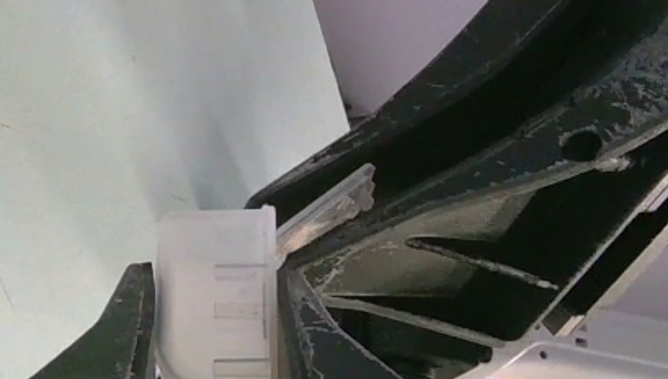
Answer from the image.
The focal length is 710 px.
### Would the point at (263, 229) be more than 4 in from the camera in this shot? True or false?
True.

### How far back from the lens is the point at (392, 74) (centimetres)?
About 75 cm.

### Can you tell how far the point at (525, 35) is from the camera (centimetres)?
About 19 cm.

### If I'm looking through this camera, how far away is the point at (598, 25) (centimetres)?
About 19 cm.

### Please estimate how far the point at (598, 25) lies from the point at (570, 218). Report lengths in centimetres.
About 5 cm.

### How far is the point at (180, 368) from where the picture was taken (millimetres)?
About 120 mm.

